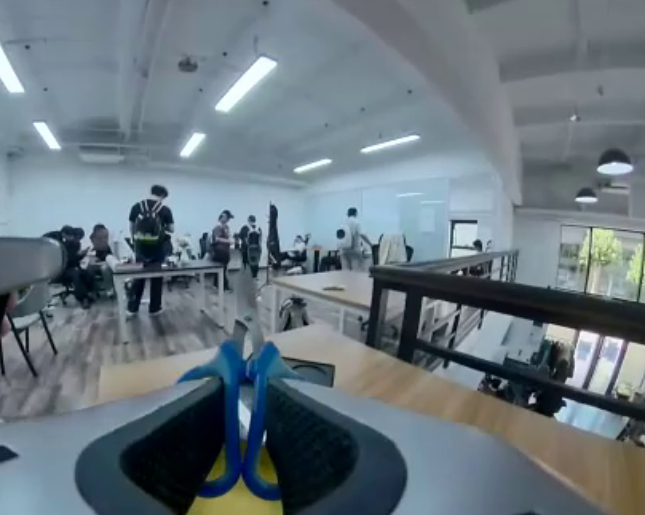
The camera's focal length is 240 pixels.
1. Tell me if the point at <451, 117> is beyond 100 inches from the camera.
Yep
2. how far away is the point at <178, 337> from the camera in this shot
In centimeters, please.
It's 210.2 centimeters away.
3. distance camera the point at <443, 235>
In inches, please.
Maybe 188.7 inches.
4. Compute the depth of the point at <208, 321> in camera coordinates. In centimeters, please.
I'd estimate 264.9 centimeters.
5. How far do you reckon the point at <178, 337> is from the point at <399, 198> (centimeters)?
Just about 489.1 centimeters.
